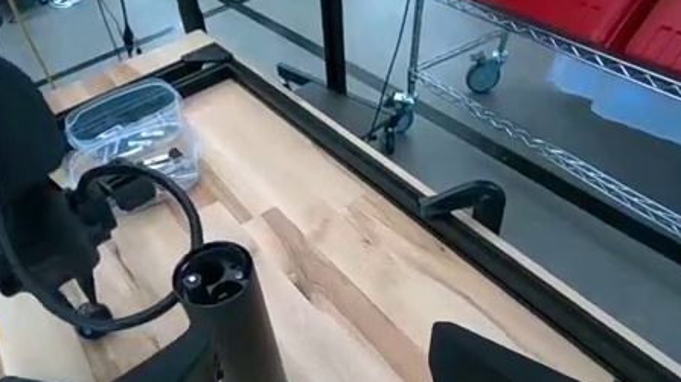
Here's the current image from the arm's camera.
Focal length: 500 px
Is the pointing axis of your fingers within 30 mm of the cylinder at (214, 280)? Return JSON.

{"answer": false}

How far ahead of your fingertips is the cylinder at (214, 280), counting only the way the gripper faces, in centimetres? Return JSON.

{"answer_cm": 10.4}

